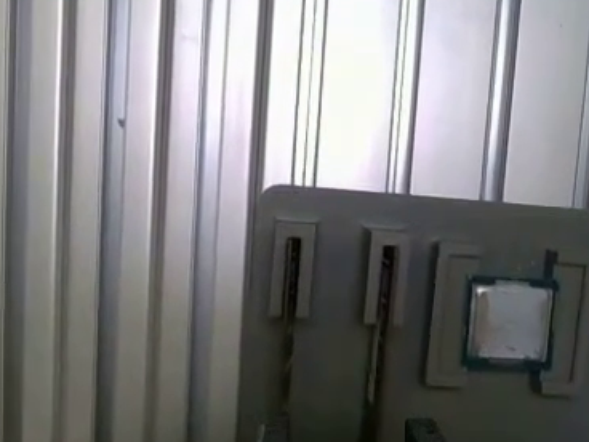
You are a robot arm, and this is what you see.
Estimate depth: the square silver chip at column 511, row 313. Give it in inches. Roughly 9.7 inches.
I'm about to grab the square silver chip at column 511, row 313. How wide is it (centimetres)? 3.2 centimetres or so.
